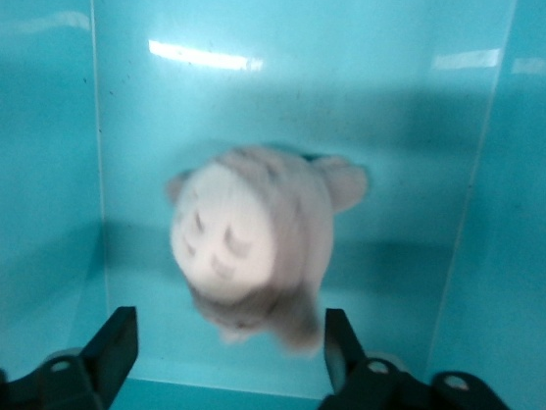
<question>which way to nudge the arm for the grey plush toy @ (255, 245), left or right</question>
<answer>Right.</answer>
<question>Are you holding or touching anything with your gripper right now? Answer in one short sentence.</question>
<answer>No, the gripper is open with nothing between its fingers.</answer>
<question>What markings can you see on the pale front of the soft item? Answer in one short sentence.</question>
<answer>It has a simple face made of dark curved marks.</answer>
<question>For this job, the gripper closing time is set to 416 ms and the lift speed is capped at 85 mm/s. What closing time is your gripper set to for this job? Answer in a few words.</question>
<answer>416 ms</answer>
<question>up or down in the picture so the gripper points at the grey plush toy @ (255, 245)</question>
<answer>Up.</answer>
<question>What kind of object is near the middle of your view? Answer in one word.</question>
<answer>Plush</answer>
